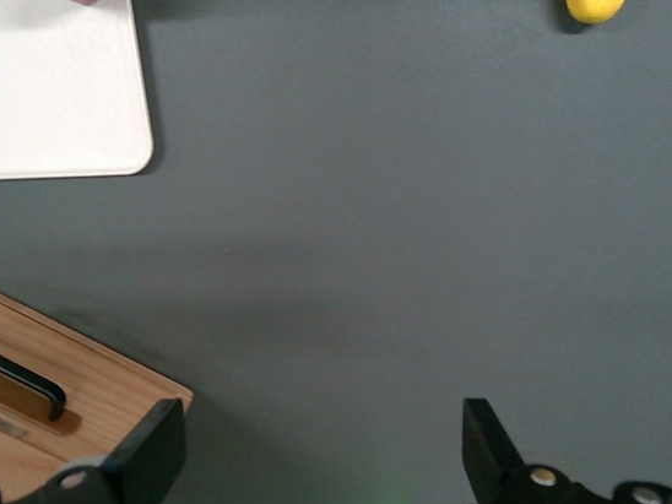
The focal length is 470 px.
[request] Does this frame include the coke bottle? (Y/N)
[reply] N.
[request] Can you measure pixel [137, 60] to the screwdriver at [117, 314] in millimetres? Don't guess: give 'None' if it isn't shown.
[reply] None
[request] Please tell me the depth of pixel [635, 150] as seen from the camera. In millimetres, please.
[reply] 467 mm.
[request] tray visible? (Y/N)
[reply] Y.
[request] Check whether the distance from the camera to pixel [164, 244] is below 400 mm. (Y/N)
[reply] N.
